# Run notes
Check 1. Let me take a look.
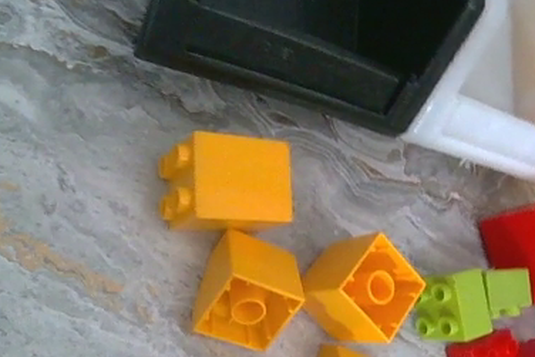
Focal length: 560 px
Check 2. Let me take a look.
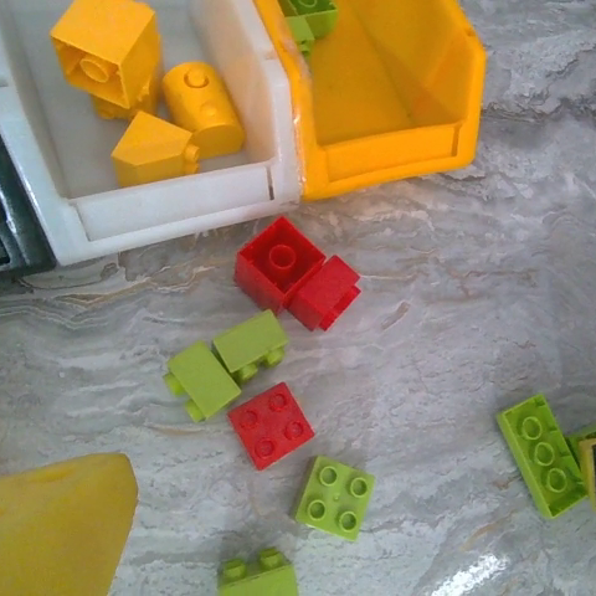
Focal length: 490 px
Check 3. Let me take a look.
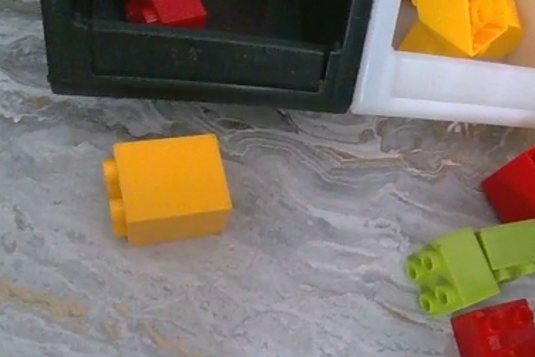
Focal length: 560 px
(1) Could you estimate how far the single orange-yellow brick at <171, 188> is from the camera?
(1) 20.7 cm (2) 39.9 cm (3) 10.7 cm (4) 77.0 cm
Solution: 1
